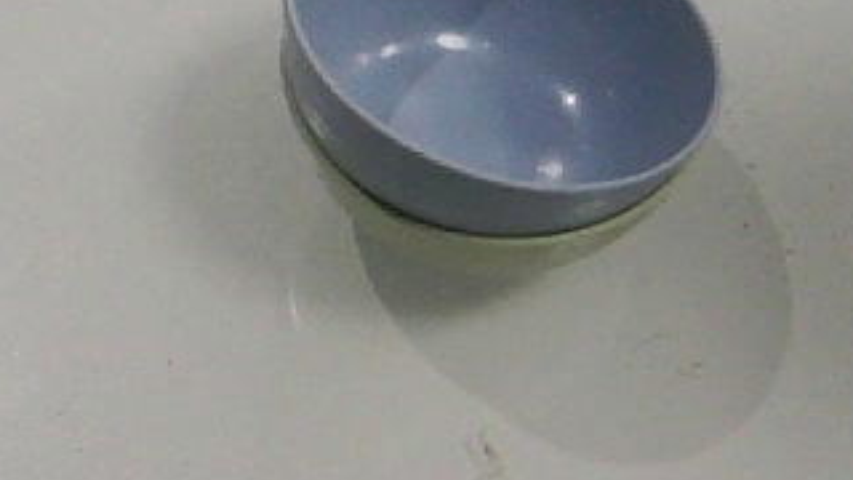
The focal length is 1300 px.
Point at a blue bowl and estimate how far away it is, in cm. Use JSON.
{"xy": [494, 62], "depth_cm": 44.7}
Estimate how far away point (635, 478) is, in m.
0.399
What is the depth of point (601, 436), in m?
0.405
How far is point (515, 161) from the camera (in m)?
0.433
